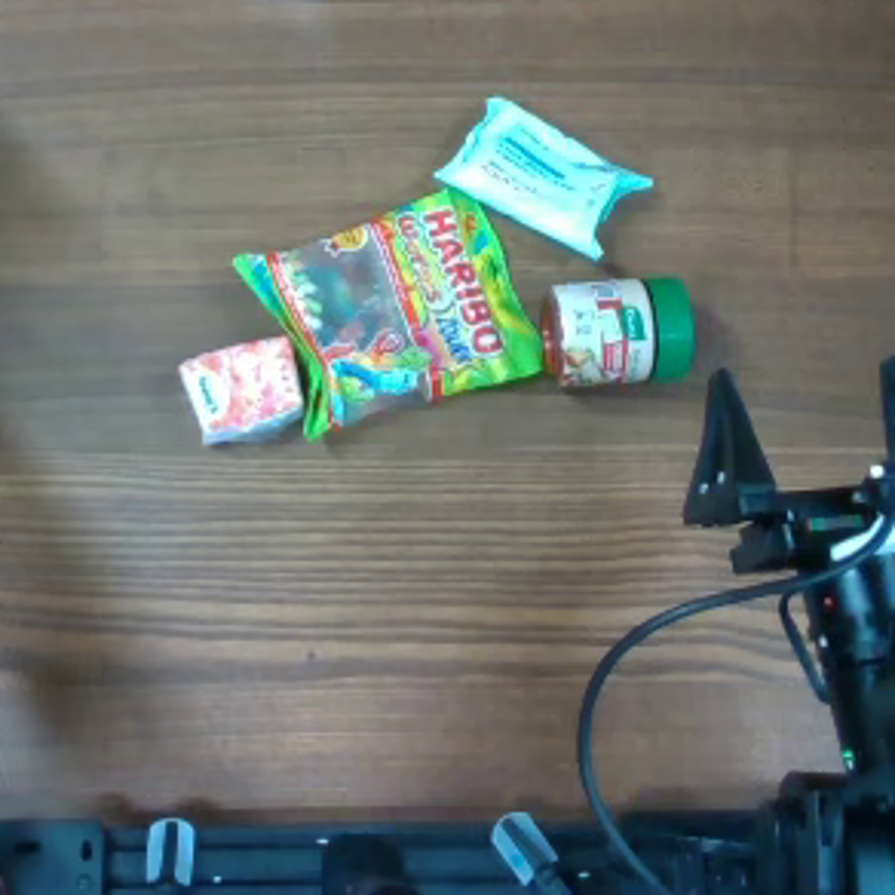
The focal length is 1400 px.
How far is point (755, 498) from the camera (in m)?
0.672
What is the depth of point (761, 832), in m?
0.726
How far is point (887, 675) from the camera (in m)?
0.624
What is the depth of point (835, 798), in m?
0.645
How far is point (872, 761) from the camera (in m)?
0.654
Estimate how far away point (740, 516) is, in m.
0.695
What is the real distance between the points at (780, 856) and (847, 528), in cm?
17.2
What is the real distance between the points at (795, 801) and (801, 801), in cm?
0.3
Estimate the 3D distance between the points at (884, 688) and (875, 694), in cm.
1.1
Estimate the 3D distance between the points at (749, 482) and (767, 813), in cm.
18.1
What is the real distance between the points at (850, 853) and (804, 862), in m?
0.029
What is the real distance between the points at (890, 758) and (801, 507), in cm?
12.1
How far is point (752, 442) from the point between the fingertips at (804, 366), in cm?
7.4
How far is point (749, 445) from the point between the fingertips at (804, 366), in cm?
7.7
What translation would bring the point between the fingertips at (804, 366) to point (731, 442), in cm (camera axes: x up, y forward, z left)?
-3.8, -4.6, 5.3
